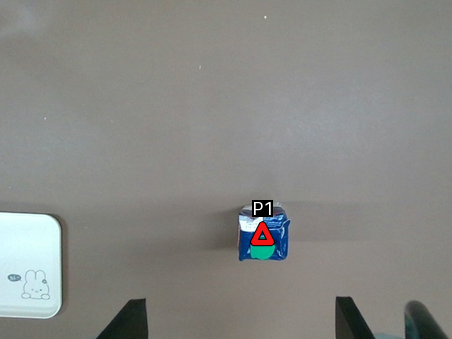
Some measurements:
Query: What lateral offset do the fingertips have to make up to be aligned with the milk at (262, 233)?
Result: right: 1.3 cm
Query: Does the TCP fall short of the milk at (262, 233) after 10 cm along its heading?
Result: yes
